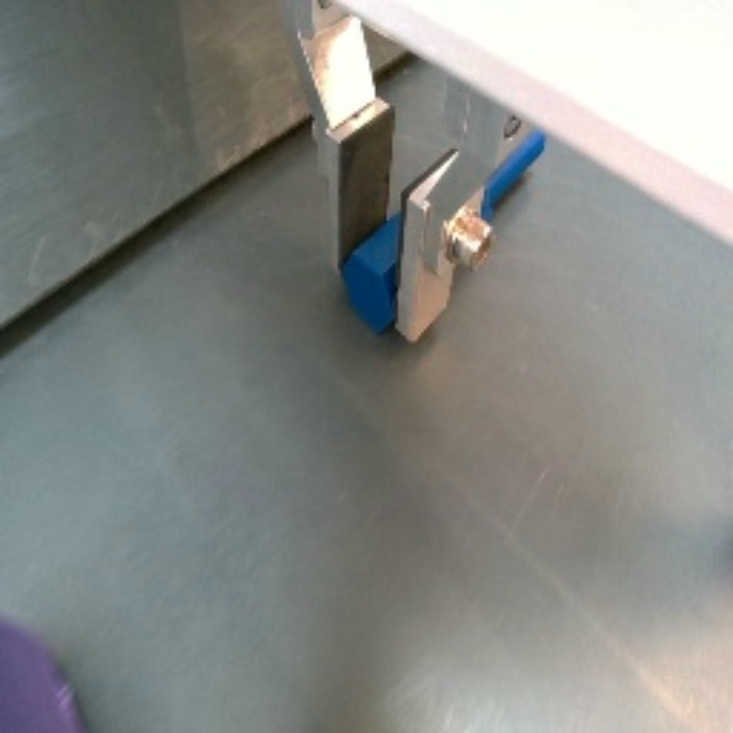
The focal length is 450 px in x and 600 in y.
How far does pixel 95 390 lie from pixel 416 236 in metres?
0.104

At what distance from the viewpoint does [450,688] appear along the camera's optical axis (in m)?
0.104

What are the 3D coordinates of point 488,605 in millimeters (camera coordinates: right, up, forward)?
(33, -44, 112)

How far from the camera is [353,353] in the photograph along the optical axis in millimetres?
147

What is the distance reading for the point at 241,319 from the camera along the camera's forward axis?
153 mm

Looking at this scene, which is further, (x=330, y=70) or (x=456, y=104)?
(x=330, y=70)

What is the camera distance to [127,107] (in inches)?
6.10

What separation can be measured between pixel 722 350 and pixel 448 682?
12.9cm

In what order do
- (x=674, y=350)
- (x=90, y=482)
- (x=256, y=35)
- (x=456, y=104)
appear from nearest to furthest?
(x=456, y=104) → (x=90, y=482) → (x=674, y=350) → (x=256, y=35)

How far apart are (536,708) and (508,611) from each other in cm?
1.7

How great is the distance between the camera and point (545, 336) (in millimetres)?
152

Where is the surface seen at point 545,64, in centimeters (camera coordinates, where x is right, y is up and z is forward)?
(2.6, 3.2, 6.3)

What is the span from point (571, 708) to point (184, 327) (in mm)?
136

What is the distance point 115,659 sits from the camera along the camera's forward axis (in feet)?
0.342

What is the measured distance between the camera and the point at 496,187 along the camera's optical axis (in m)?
0.169

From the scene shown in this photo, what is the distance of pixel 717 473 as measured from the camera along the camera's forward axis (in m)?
0.130

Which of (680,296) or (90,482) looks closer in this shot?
(90,482)

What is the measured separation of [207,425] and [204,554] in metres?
0.030

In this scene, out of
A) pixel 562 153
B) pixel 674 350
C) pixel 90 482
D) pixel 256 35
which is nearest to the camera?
pixel 90 482

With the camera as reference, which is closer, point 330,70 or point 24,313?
point 330,70

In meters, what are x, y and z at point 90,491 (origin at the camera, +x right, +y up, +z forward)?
(-0.074, -0.025, 0.123)

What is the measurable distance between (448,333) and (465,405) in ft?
0.072

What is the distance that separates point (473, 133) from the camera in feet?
0.326
